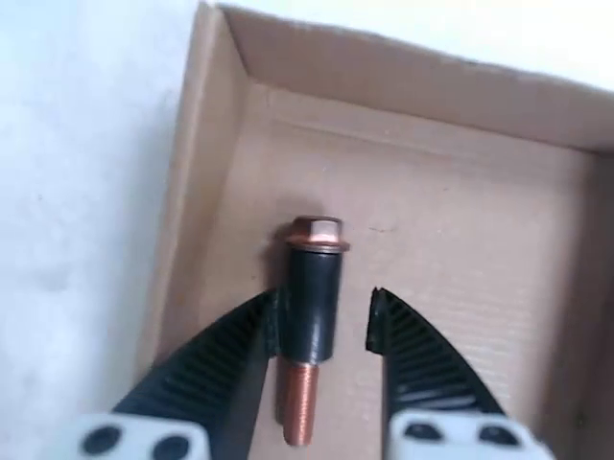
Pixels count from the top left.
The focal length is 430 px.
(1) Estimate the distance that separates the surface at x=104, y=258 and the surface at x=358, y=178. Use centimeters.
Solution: 9.1 cm.
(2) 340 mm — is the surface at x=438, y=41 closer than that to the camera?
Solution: Yep.
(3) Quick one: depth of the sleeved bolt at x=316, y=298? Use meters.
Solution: 0.127 m.
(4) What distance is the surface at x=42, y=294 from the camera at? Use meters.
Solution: 0.145 m.
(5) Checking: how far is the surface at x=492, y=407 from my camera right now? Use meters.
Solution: 0.084 m.
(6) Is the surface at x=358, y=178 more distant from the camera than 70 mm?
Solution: Yep.
